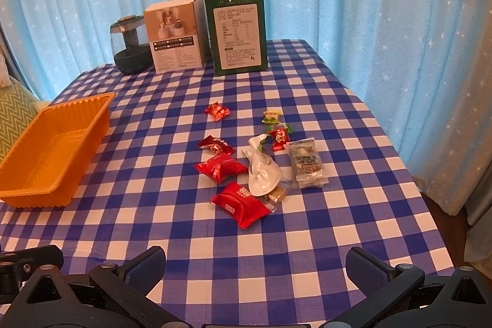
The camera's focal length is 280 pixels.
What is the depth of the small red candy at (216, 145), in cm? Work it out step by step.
Physical span ~ 5.4 cm
Edge pixels: (202, 140), (233, 152)
Span in pixels = sqrt((233 - 202)**2 + (152 - 140)**2) = 33 px
Distance from the camera = focal length * physical span / span in pixels = 280 * 5.4 / 33 = 45.8 cm
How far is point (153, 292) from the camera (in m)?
0.274
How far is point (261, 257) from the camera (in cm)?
29.9
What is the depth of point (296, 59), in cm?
66.6
